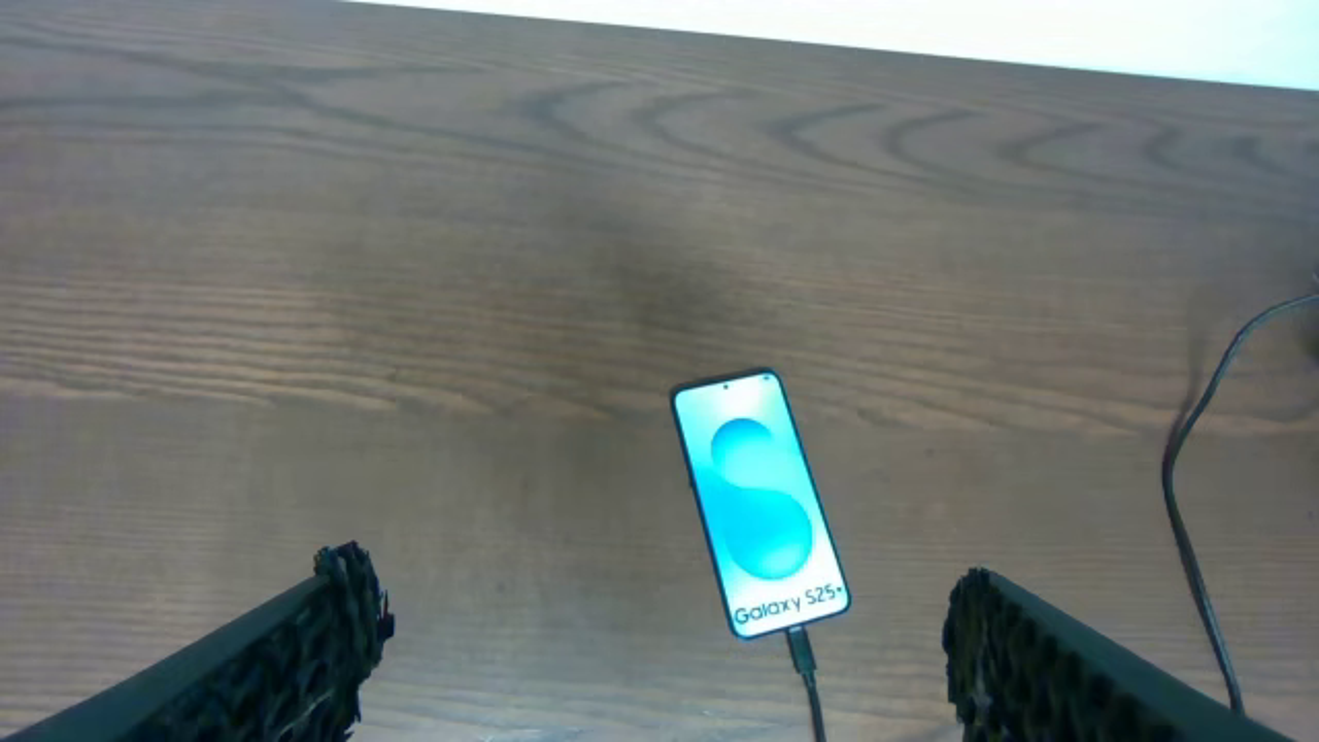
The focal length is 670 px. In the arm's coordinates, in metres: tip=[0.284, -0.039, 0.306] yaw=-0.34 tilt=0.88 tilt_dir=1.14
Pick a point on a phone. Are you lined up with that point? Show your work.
Phone: pixel (749, 470)
Spot straight below the gripper: (596, 652)
Error right in the picture ≈ 0.090 m
Error up in the picture ≈ 0.108 m
Picture right, in the arm's axes = (cos(yaw), sin(yaw)) = (cos(-0.34), sin(-0.34)) = (0.943, -0.333)
Picture up, in the arm's axes = (-sin(yaw), cos(yaw)) = (0.333, 0.943)
Move = error right × picture right + error up × picture up = 0.090 × (0.943, -0.333) + 0.108 × (0.333, 0.943) = (0.121, 0.072) m
Target = tip + move = (0.284, -0.039) + (0.121, 0.072) = (0.405, 0.033) m
Length of the move = √(0.121² + 0.072²) = 0.141 m
Lined up (within 0.02 m)? 0.141 ≥ 0.02, so no
